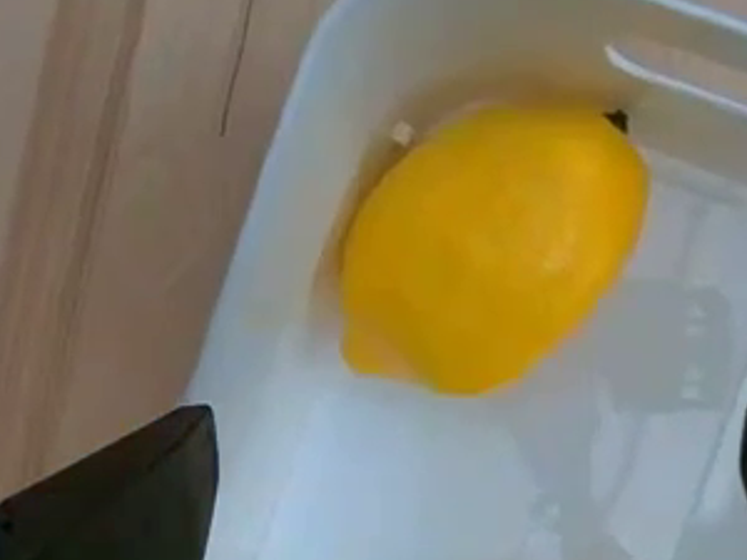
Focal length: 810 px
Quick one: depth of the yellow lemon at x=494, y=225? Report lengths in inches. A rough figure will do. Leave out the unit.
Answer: 6
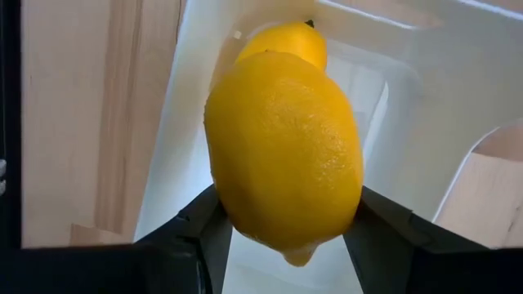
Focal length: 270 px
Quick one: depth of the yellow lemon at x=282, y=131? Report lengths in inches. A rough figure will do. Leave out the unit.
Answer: 3
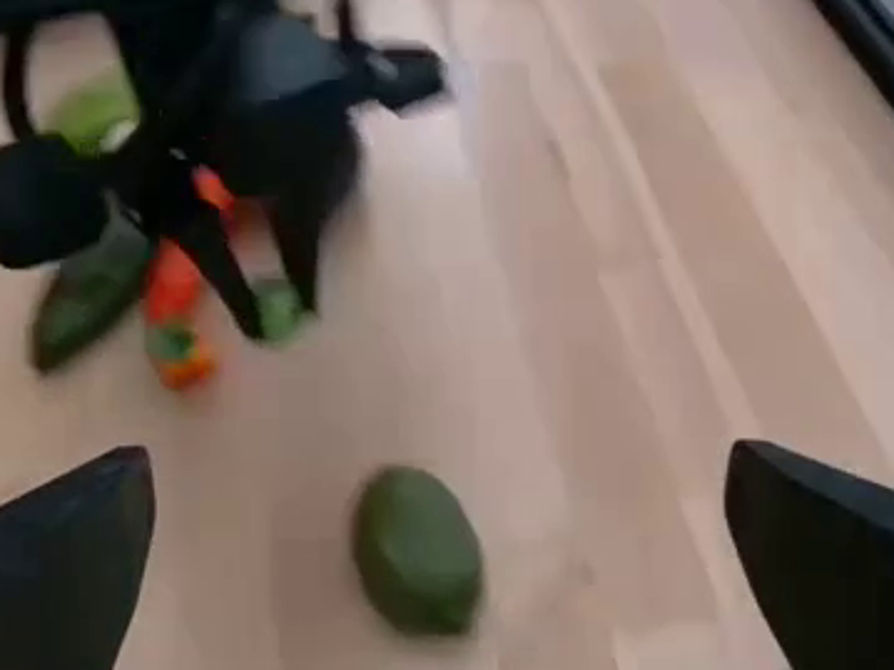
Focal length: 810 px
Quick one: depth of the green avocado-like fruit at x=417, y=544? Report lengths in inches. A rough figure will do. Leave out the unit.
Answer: 13
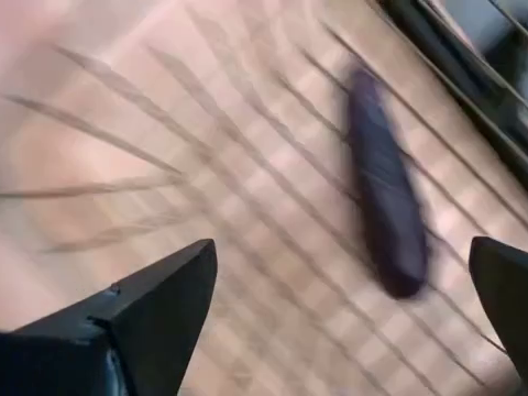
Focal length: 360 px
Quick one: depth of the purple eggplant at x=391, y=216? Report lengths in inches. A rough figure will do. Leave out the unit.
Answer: 8
